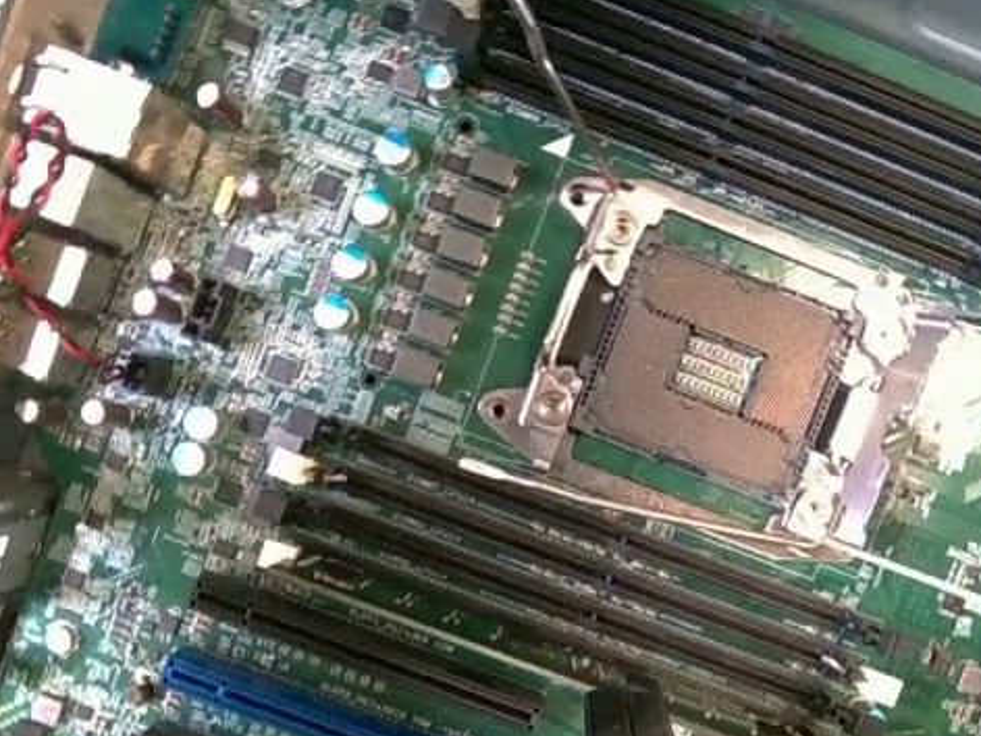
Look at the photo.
Planning a pinch grasp on the empty CPU socket: how wide is it, in centimeters? Use a full sentence. -> To fit around the empty CPU socket, the fingers should spread 5.7 centimetres.
how far the green motherboard at column 316, row 290 from the empty CPU socket at column 720, row 360
Report lengths in centimeters. Use a full sentence. -> The segment joining the green motherboard and the empty CPU socket has a length of 10.2 centimetres.
